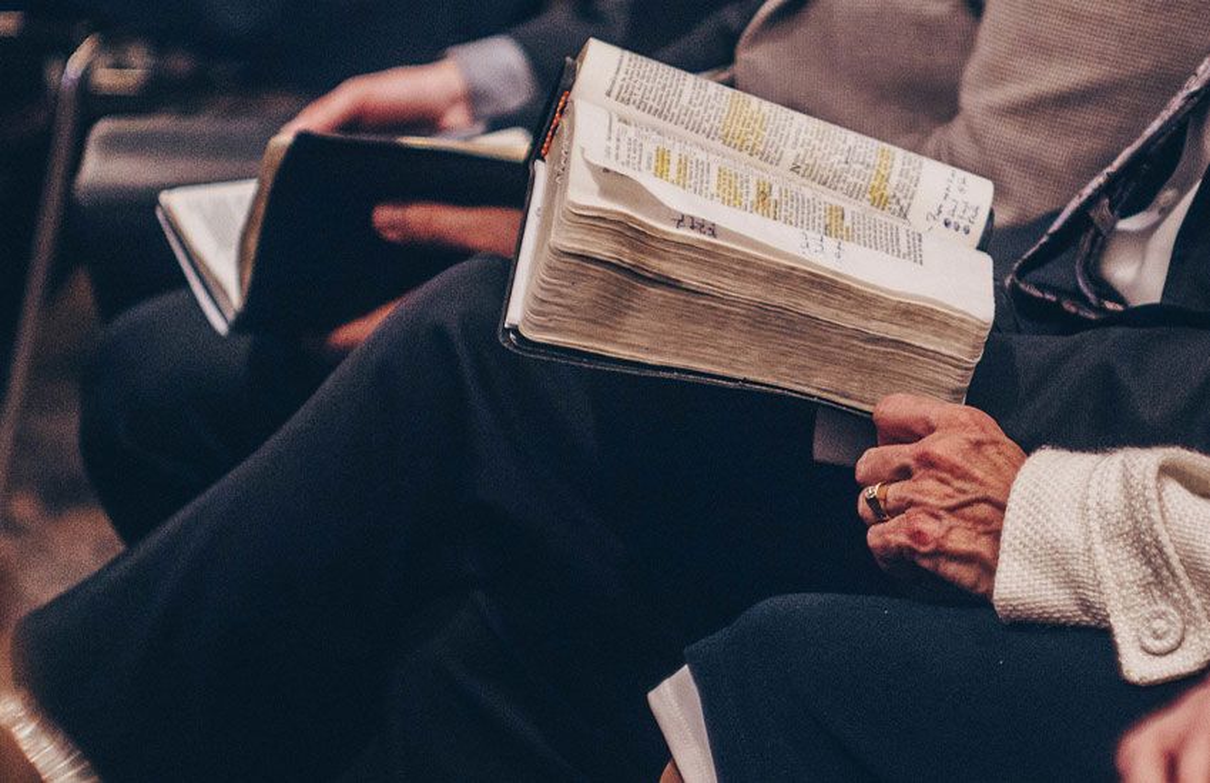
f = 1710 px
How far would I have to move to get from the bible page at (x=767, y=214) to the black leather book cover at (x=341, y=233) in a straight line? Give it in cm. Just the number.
27.7
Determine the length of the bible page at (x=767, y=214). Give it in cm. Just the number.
21.0
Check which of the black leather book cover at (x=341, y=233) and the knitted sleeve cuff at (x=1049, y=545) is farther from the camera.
black leather book cover
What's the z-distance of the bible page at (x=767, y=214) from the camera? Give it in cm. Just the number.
82.0
